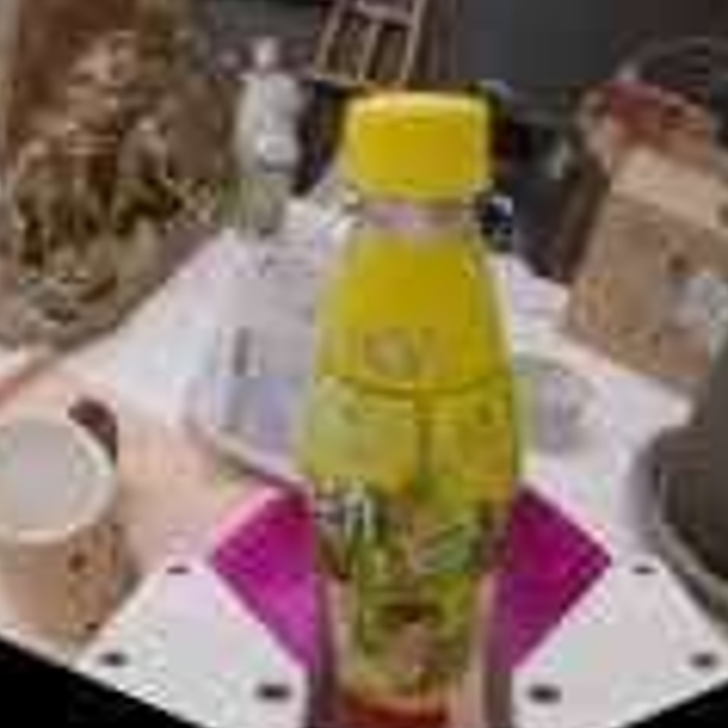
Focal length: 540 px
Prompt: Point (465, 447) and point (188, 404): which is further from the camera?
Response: point (188, 404)

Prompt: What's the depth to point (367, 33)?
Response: 206.5 cm

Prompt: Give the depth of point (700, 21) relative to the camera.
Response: 169.8 cm

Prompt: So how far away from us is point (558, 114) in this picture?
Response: 206.6 cm

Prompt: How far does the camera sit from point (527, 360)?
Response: 51.3 cm

